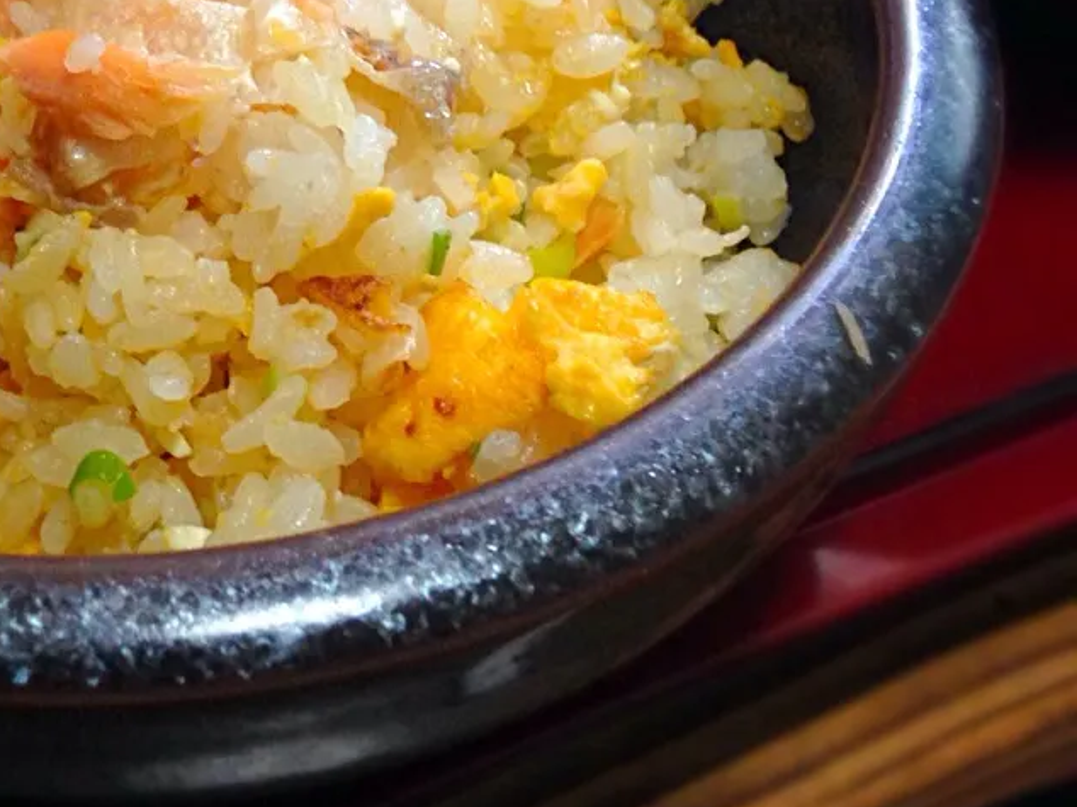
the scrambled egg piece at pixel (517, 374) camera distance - 22.2 centimetres
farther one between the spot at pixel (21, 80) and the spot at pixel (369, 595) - The spot at pixel (21, 80)
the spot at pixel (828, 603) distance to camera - 23.2 centimetres
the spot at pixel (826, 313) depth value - 20.0 centimetres
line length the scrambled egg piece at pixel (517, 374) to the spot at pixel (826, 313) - 3.3 centimetres
